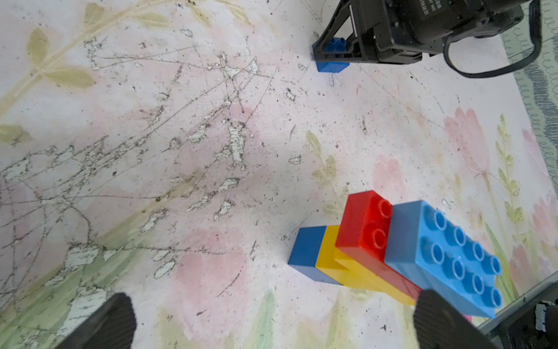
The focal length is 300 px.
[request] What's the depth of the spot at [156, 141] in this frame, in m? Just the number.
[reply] 0.23
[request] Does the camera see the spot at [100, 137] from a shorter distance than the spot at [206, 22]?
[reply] yes
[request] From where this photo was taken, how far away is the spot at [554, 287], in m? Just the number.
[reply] 0.48
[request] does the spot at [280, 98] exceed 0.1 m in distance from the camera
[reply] yes
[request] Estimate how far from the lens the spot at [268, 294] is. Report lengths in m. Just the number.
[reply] 0.25
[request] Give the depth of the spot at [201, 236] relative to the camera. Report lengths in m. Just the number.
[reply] 0.23
